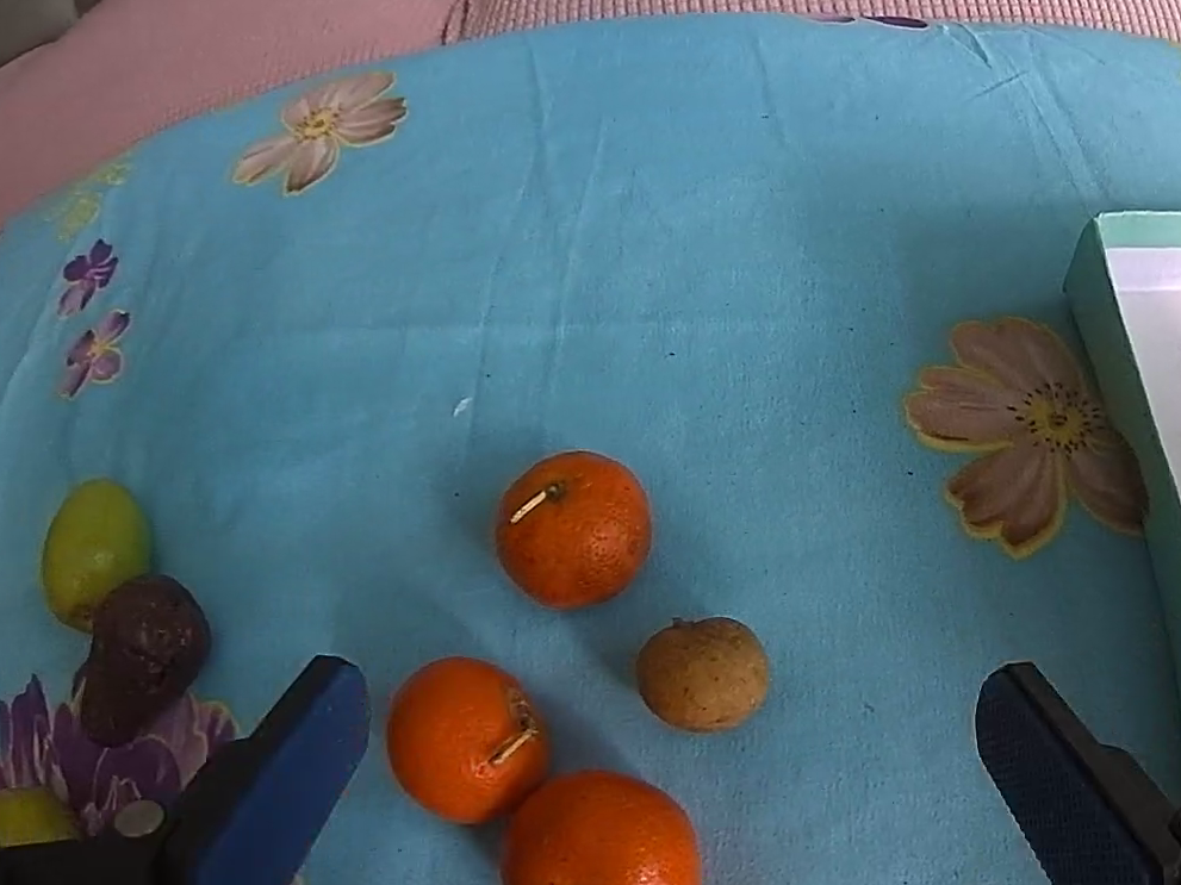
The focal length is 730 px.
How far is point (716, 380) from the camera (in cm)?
19.6
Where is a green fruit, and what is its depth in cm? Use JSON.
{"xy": [101, 531], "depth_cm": 17.3}
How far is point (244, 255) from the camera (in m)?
0.25
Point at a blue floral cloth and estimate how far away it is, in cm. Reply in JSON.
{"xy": [763, 262], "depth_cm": 21.3}
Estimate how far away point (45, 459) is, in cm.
21.4
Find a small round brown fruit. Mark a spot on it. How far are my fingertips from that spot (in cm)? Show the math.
Where the fingertips would meet: pixel (666, 639), depth ≈ 13.1 cm
Small round brown fruit: pixel (697, 671), depth ≈ 13.9 cm
Forward = object depth - fingertip depth = 13.9 - 13.1 = 0.8 cm
Right of the fingertips ≈ 0.6 cm
Down from the fingertips ≈ 0.9 cm
Total distance = √(forward² + right² + down²) = √(0.8² + 0.6² + 0.9²) = 1.3 cm
